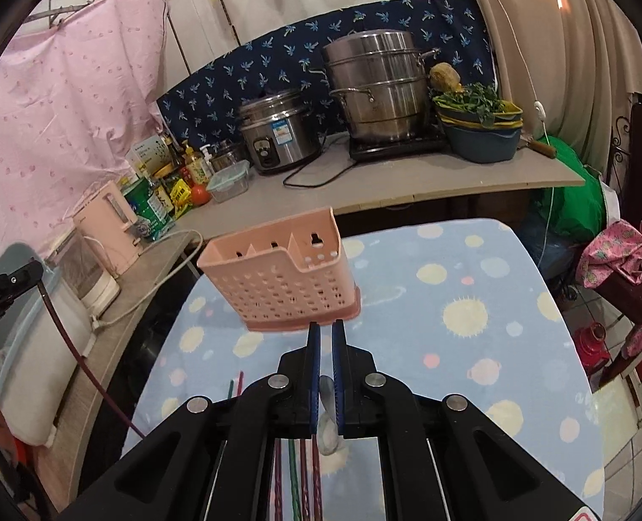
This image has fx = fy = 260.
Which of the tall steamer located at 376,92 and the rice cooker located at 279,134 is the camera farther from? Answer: The rice cooker is further away.
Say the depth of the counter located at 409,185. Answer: 53.4 centimeters.
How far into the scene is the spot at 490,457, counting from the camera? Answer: About 4.0 centimeters.
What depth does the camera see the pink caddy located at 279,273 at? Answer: It's roughly 30.4 centimeters from the lens.
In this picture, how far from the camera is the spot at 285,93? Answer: Around 68.5 centimeters.
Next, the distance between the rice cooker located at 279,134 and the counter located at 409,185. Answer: About 43.5 centimeters, straight-line.
